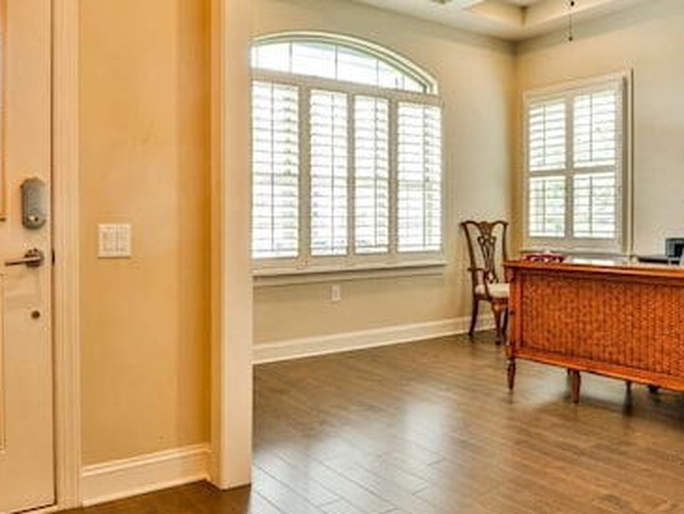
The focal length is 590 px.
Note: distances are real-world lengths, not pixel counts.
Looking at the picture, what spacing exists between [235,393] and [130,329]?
49cm

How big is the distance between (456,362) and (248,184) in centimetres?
280

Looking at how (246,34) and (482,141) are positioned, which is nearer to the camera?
(246,34)

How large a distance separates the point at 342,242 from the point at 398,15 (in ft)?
6.95

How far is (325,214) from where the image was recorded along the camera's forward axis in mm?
4817

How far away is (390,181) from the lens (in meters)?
5.24

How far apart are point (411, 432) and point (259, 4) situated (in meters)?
3.21

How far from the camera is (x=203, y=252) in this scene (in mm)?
2407

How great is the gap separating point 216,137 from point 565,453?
83.9 inches

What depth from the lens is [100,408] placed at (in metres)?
2.18

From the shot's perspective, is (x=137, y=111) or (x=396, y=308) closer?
(x=137, y=111)

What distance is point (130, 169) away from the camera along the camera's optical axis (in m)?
2.19

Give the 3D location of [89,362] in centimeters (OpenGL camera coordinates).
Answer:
(-95, -39, -214)

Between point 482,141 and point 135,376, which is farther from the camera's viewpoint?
point 482,141

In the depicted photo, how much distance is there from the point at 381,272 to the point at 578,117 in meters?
2.40

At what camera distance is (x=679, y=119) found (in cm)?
510

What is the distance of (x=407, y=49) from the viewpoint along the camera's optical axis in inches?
210

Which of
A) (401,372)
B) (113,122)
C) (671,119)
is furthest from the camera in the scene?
(671,119)

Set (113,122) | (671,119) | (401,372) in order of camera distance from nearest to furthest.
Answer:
1. (113,122)
2. (401,372)
3. (671,119)

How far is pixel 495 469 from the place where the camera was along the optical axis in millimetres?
2695

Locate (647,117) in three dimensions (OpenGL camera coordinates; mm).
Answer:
(2570, 1202, -5278)

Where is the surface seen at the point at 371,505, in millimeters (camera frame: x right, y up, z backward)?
(102, -935, -2328)

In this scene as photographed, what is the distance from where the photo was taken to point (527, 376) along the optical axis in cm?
427
